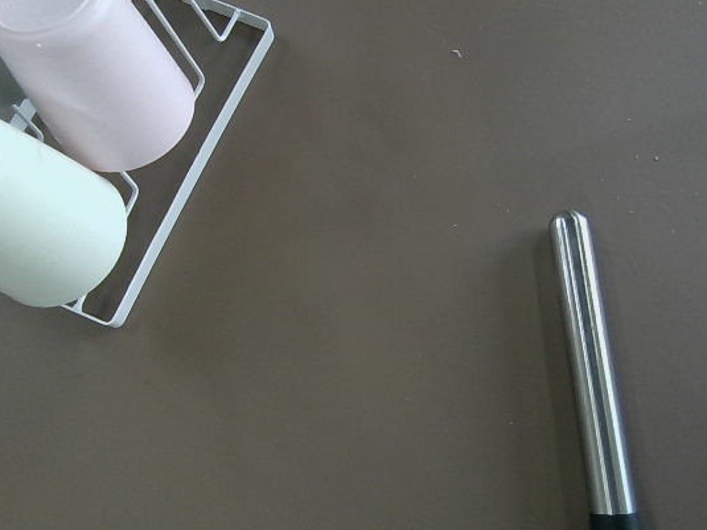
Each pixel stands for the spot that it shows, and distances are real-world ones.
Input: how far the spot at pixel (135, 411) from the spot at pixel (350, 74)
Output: Approximately 259 mm
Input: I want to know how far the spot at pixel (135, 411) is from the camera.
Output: Approximately 376 mm
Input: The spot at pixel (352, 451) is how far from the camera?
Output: Approximately 364 mm
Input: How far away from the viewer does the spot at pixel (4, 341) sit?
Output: Approximately 390 mm
